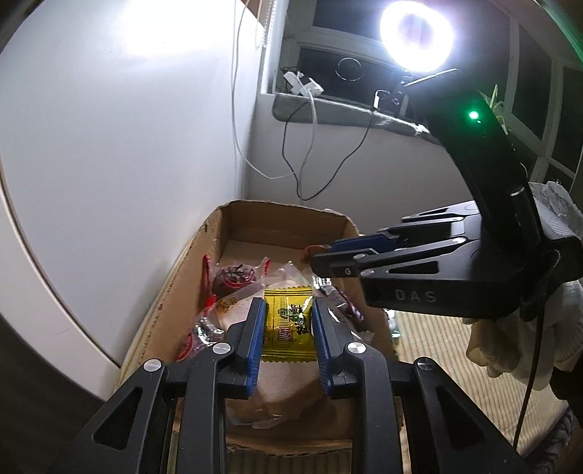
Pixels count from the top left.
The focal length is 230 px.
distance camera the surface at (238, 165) Roughly 53.1 centimeters from the viewpoint.
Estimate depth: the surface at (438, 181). I'd say 63.3 centimeters.
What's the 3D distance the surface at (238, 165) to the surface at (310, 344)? Just about 50.1 centimeters.
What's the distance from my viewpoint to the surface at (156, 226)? Around 22.0 centimeters.
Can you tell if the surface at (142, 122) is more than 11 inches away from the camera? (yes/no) no
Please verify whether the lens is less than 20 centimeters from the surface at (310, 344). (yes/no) yes
